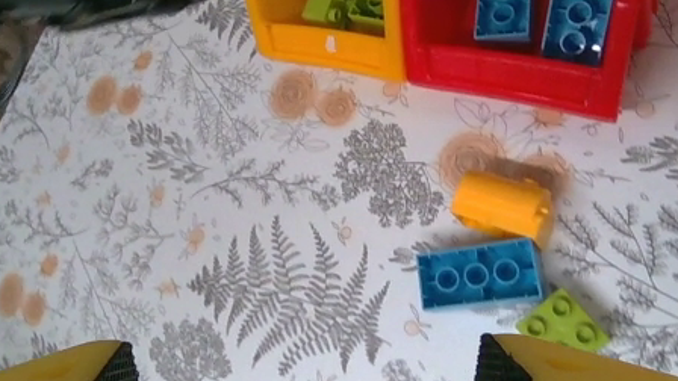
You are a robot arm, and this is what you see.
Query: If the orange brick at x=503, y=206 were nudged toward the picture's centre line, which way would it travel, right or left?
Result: left
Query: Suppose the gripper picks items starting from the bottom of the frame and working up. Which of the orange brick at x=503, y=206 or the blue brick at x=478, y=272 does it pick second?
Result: the orange brick
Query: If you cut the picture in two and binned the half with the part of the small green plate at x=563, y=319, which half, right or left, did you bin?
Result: right
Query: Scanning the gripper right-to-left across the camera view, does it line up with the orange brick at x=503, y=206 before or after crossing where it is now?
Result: before
